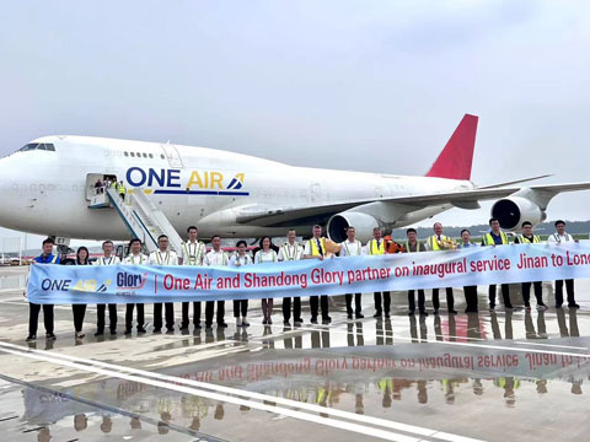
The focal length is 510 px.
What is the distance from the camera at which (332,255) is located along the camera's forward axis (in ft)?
29.7

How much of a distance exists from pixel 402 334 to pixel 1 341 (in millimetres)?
5969

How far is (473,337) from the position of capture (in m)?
6.78

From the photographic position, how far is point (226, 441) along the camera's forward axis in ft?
11.3

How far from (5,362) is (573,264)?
9.29m

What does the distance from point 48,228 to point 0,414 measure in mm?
11381

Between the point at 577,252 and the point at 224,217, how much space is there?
37.4ft

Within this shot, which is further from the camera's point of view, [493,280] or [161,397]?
[493,280]

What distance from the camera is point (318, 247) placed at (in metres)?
9.11

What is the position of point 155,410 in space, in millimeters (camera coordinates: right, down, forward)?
(-1128, 1539, 4167)

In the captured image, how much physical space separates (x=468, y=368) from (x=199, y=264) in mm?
5414

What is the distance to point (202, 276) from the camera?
338 inches

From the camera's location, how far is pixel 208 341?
7.22m

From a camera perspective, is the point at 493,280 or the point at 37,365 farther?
the point at 493,280

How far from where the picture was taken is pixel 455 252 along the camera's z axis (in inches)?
366

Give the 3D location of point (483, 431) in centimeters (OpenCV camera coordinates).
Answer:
(128, 143, 339)

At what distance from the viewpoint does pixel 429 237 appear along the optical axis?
32.3ft

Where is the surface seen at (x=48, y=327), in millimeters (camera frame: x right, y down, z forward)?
(-3813, 1648, 8035)

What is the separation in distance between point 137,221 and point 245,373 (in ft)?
31.0

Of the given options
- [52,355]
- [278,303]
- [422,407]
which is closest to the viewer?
[422,407]

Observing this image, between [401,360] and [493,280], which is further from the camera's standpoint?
[493,280]

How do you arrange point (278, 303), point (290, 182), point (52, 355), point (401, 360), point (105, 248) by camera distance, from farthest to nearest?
point (290, 182), point (278, 303), point (105, 248), point (52, 355), point (401, 360)

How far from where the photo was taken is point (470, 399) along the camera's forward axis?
13.5ft
